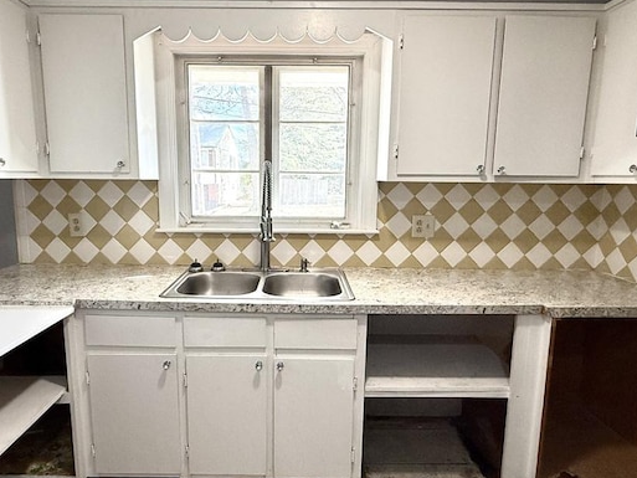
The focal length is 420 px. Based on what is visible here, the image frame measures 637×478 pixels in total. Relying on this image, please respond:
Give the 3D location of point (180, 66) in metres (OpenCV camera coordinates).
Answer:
(-0.72, -0.89, 2.17)

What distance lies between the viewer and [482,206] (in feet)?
7.55

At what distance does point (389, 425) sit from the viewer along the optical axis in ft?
7.60

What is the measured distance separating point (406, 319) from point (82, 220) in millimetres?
1827

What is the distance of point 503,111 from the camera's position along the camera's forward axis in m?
1.96

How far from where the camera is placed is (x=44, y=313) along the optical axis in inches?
61.4

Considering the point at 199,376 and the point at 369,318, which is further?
the point at 369,318

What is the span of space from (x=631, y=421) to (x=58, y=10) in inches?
126

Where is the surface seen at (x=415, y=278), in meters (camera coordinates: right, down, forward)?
(0.47, 0.20, 2.10)

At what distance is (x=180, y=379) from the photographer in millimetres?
1731

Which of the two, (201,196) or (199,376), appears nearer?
(199,376)

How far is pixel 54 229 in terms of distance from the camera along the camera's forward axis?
2208mm

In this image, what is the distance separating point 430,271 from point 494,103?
0.87 metres

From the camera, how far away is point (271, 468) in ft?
5.95

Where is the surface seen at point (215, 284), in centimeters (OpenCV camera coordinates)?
(-53, 24, 216)

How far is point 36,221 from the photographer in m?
2.20

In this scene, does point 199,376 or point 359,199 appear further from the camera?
point 359,199

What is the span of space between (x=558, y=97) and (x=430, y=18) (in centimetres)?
67

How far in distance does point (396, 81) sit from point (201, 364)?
150 centimetres

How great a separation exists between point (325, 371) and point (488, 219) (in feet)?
4.03

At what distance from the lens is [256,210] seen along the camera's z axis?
232 centimetres
